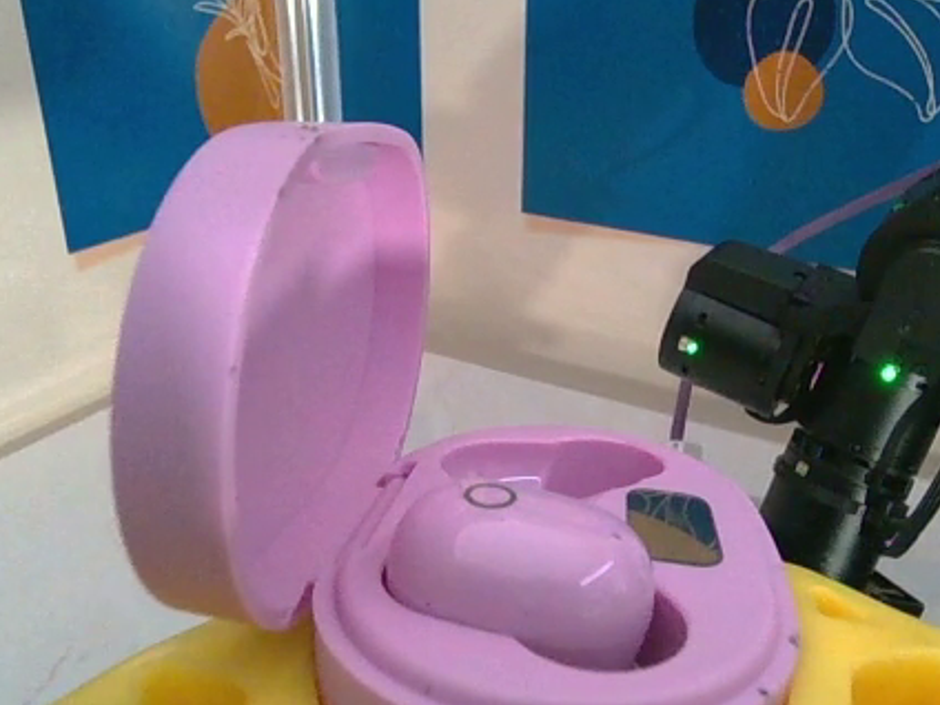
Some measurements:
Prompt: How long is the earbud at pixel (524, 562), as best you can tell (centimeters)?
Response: ~2.1 centimetres

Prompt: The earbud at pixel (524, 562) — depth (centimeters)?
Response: ~6.4 centimetres

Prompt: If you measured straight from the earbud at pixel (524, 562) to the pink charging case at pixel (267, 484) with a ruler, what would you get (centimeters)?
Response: ~2.6 centimetres

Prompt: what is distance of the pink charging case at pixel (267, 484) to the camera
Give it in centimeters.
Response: ~7.6 centimetres

